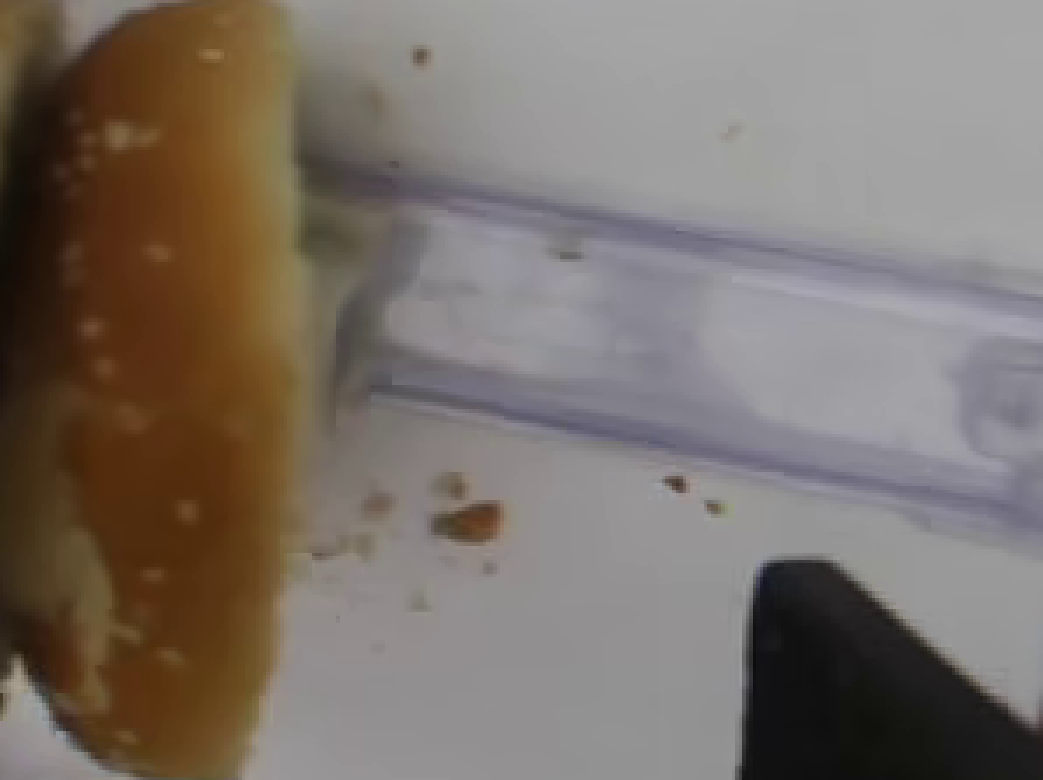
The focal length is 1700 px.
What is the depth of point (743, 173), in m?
0.231
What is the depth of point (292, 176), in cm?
16.6
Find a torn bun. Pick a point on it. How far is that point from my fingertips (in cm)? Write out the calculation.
Where the fingertips would meet: pixel (342, 692), depth ≈ 11.9 cm
Torn bun: pixel (145, 445), depth ≈ 16.4 cm
Forward = object depth − fingertip depth = 16.4 − 11.9 = 4.5 cm
Right of the fingertips ≈ -1.9 cm
Down from the fingertips ≈ -1.1 cm
Total distance = √(forward² + right² + down²) = √(4.5² + (-1.9)² + (-1.1)²) = 5.0 cm
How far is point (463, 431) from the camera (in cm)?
24.8
